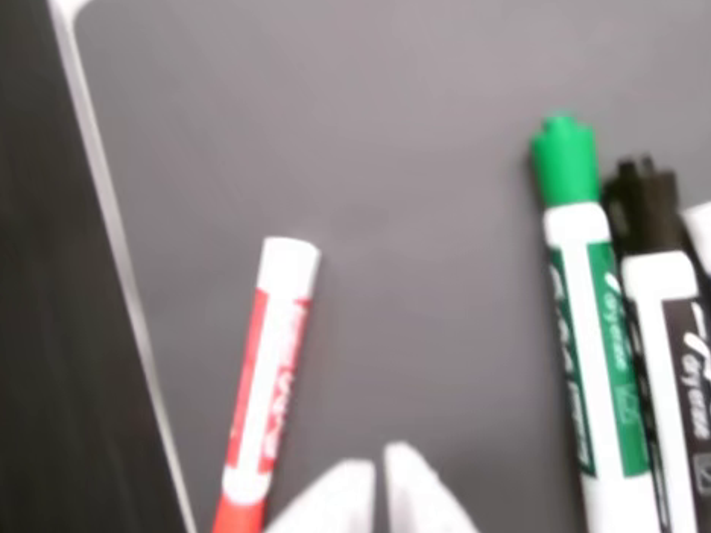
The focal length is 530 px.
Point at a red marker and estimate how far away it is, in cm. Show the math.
Position in the image: (263, 395)
Edges: (237, 393), (289, 403)
Apparent size = √((289 − 237)² + (403 − 393)²) = 53 px
Real size ≈ 1.9 cm
Distance from the camera = focal length × real size / apparent size = 530 × 1.9 / 53 = 19.0 cm
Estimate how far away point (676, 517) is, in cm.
14.1
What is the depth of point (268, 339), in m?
0.190
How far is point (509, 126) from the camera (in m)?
0.186
